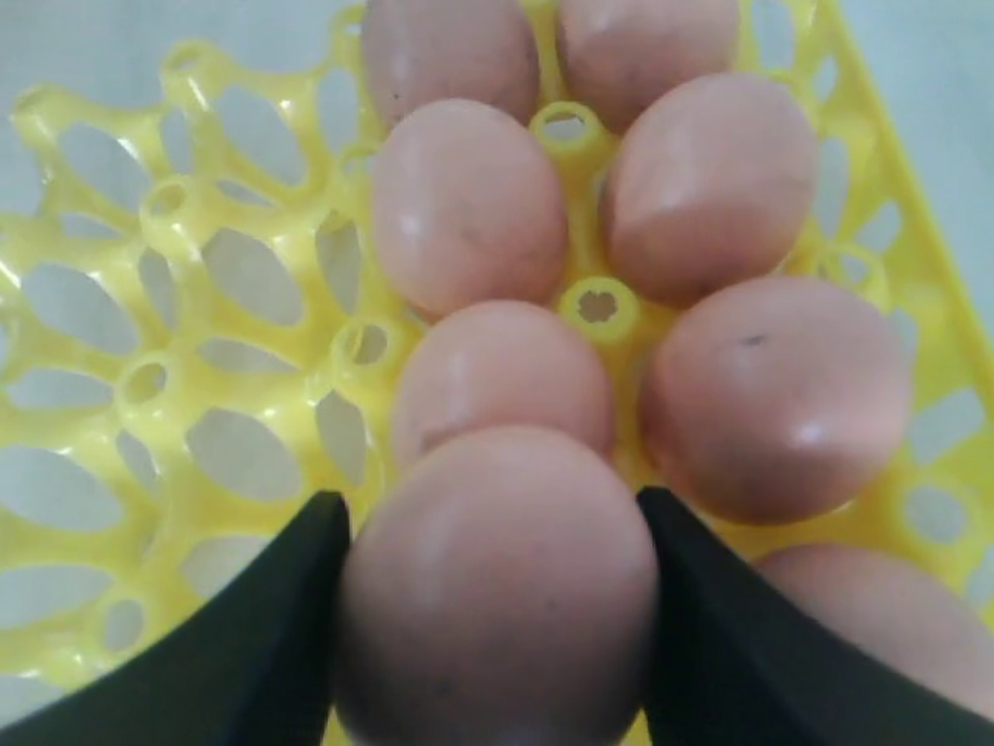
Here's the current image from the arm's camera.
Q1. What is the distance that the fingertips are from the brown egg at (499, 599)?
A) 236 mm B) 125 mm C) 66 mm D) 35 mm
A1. D

